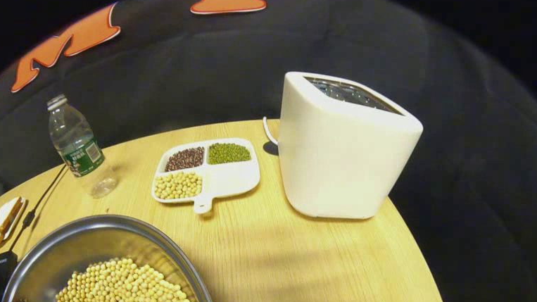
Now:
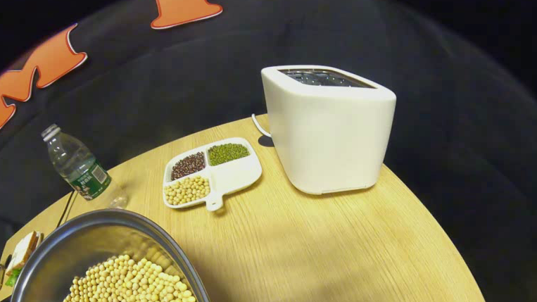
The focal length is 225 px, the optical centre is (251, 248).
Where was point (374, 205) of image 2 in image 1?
[367, 237]
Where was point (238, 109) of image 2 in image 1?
[251, 109]
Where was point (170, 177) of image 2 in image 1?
[164, 168]
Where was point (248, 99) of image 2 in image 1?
[263, 101]
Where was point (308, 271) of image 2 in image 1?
[285, 295]
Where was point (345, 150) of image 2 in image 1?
[353, 175]
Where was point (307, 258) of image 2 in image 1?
[286, 281]
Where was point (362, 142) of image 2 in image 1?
[373, 170]
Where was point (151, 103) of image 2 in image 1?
[165, 88]
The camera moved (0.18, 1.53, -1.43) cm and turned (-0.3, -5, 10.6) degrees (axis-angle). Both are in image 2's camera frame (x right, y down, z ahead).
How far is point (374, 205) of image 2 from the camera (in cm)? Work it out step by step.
Same point in image 1: (367, 237)
Lens distortion: too large to triangulate
Estimated depth ≈ 24.2 cm
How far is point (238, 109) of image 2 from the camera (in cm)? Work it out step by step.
Same point in image 1: (251, 109)
Lens distortion: too large to triangulate
Estimated depth ≈ 46.2 cm
